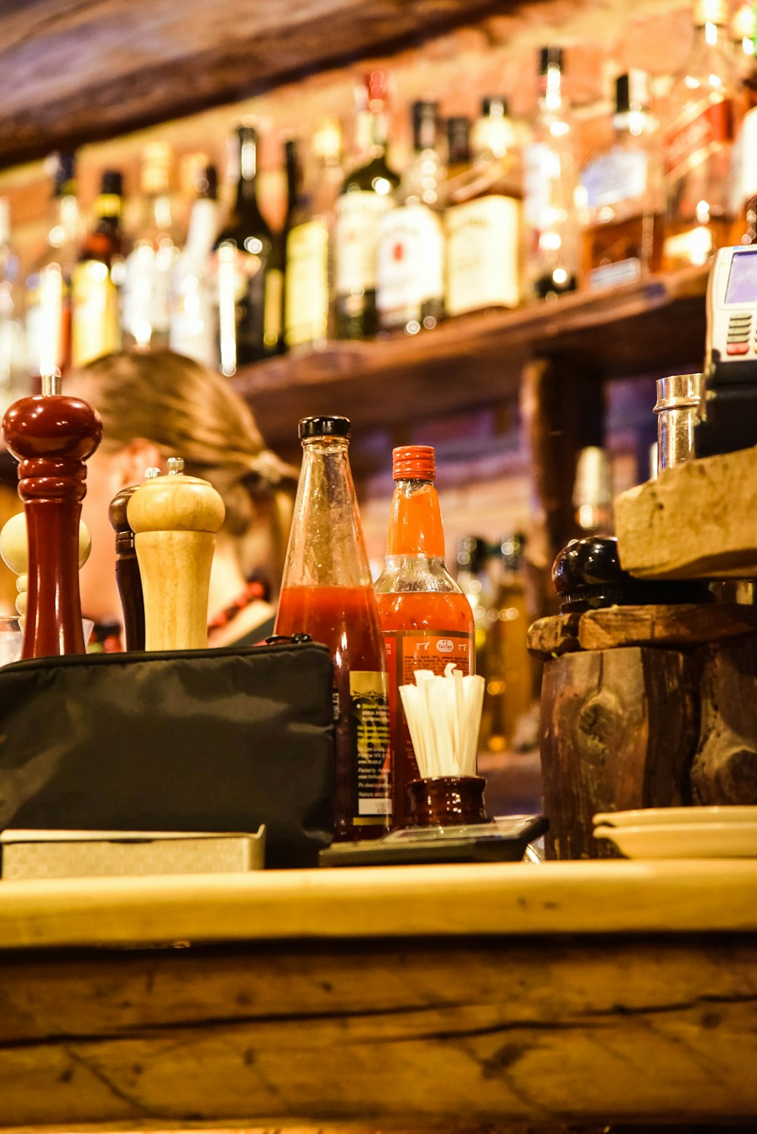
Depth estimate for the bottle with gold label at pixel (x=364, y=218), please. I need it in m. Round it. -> 2.62 m
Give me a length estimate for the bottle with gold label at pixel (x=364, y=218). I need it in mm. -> 348 mm
